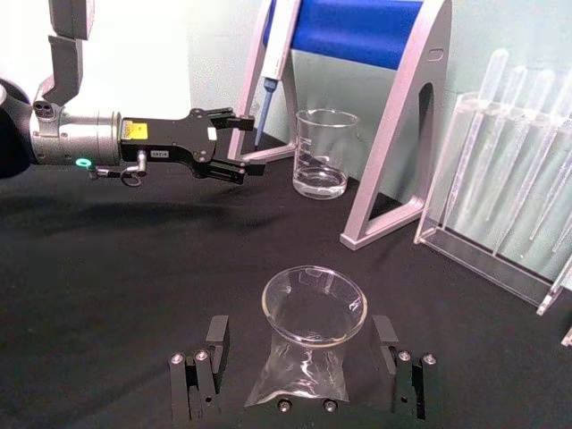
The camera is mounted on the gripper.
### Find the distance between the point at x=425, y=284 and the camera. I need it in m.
0.38 m

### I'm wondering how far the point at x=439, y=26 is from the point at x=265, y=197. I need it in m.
0.31 m

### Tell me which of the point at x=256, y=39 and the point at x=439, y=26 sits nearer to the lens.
the point at x=439, y=26

